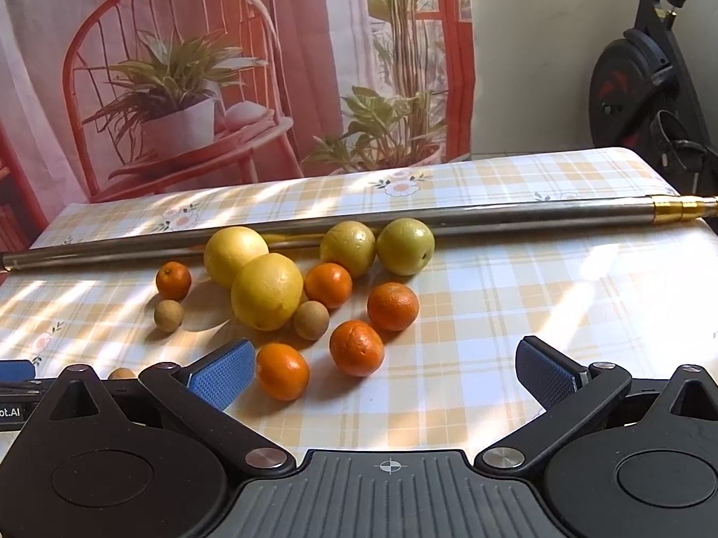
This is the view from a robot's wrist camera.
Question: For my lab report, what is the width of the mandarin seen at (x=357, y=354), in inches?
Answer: 1.3

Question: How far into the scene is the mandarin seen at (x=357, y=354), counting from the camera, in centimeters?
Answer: 24.8

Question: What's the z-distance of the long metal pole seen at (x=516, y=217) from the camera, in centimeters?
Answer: 34.8

